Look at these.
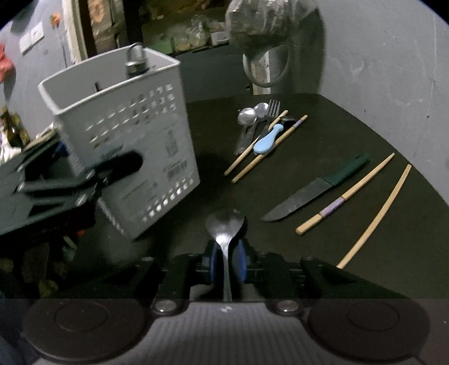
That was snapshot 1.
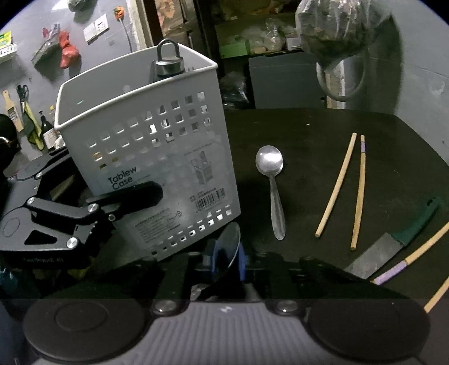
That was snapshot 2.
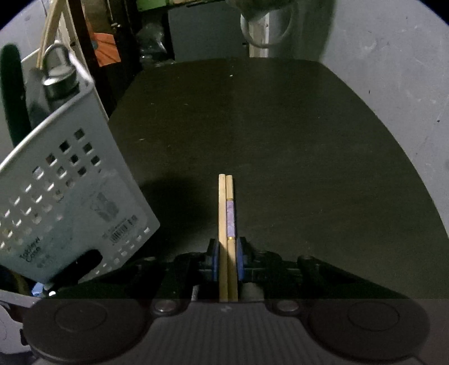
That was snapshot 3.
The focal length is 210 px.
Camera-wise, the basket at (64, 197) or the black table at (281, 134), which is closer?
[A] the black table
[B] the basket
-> B
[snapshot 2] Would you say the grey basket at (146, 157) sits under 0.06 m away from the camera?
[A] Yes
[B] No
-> B
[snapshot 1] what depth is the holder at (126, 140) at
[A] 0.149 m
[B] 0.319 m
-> A
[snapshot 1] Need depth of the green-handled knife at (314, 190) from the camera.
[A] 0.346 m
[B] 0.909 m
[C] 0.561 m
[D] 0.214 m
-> D
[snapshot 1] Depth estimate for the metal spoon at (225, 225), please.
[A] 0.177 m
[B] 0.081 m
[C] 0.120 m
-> A
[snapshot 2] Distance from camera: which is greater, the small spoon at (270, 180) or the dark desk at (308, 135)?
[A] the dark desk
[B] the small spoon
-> A
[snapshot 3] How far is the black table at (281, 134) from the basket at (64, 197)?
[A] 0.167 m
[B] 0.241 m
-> B
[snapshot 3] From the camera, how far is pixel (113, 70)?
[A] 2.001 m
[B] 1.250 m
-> B
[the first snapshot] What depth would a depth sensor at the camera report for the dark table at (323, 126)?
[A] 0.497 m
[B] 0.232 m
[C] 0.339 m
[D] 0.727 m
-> C
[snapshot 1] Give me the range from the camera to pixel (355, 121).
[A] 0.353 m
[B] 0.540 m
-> A
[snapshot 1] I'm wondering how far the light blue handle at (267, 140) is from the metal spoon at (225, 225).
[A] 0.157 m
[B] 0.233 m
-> A
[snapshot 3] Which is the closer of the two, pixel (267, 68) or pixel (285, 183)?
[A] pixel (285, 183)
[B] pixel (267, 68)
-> A
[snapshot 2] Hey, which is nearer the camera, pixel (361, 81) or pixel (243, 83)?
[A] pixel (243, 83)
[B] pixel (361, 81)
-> B
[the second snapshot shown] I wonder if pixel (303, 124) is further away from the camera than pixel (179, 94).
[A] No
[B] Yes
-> B
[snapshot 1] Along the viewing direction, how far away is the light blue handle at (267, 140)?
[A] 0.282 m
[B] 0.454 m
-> A
